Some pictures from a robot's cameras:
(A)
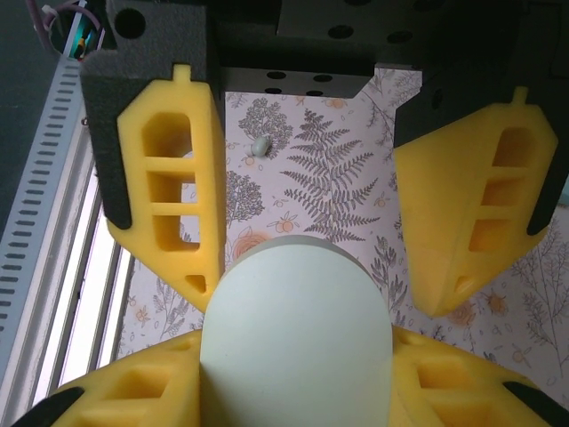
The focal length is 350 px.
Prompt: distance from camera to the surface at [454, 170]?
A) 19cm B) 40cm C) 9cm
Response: C

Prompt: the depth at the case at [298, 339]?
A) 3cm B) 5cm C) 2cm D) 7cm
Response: D

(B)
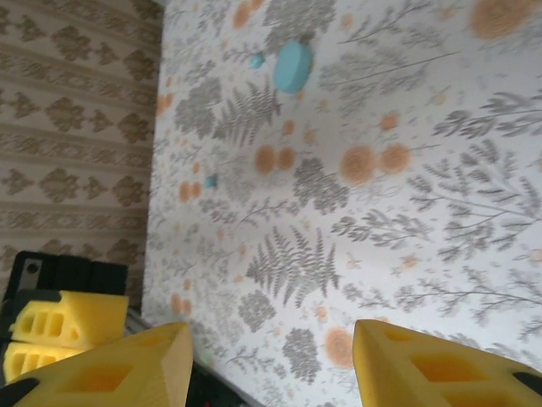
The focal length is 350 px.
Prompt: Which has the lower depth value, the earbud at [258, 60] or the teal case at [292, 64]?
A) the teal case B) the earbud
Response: A

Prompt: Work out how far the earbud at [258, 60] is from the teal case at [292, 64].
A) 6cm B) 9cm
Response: B

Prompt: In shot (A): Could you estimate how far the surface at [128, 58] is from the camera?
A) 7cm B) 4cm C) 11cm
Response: A

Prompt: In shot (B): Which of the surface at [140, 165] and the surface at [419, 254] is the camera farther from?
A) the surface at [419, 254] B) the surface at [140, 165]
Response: B

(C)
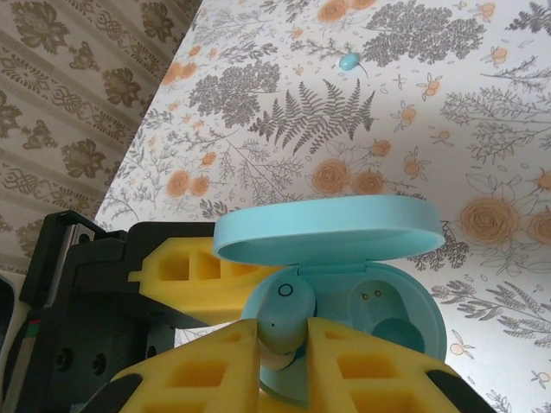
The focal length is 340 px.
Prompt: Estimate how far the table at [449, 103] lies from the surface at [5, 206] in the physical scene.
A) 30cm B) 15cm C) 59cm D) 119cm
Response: C

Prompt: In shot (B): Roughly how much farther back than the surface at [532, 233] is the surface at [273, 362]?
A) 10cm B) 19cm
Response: B

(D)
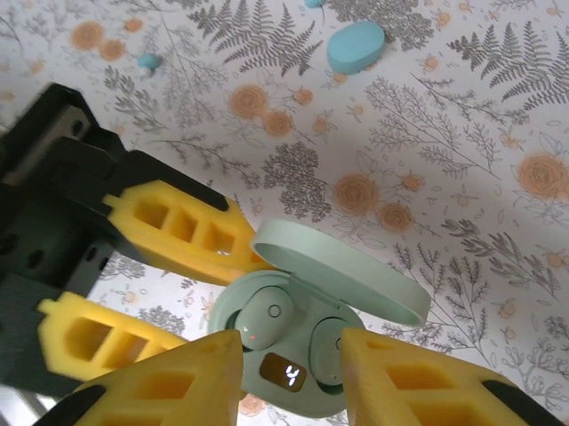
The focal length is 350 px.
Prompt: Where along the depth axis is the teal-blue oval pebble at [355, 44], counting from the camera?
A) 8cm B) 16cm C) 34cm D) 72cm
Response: C

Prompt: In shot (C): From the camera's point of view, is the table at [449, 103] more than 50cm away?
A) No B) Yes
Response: A

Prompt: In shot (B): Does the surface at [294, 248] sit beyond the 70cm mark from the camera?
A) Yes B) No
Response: B

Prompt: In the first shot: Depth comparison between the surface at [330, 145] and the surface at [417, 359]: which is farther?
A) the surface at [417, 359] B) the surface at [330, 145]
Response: B

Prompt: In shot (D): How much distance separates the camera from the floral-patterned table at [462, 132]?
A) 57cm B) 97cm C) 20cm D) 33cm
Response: D

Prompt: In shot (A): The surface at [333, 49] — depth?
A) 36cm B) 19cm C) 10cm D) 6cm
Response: C

